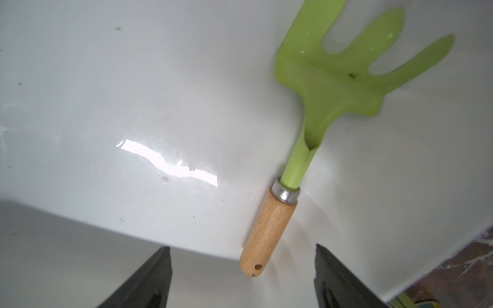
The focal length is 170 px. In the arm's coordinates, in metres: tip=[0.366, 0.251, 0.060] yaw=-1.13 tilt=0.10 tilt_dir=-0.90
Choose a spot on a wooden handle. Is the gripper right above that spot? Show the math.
Wooden handle: at (274, 215)
Where the gripper would land: (236, 195)
Error right in the picture ≈ 0.027 m
Error up in the picture ≈ -0.004 m
Picture right, in the arm's axes = (cos(yaw), sin(yaw)) = (cos(-1.13), sin(-1.13)) = (0.427, -0.904)
Picture up, in the arm's axes = (-sin(yaw), cos(yaw)) = (0.904, 0.427)
Move = error right * picture right + error up * picture up = 0.027 * (0.427, -0.904) + (-0.004) * (0.904, 0.427) = (0.008, -0.026) m
Target = tip + move = (0.366, 0.251) + (0.008, -0.026) = (0.374, 0.225) m
Length of the move = sqrt(0.008^2 + (-0.026)^2) = 0.027 m
Lined up (within 0.02 m)? 0.027 >= 0.02, so no
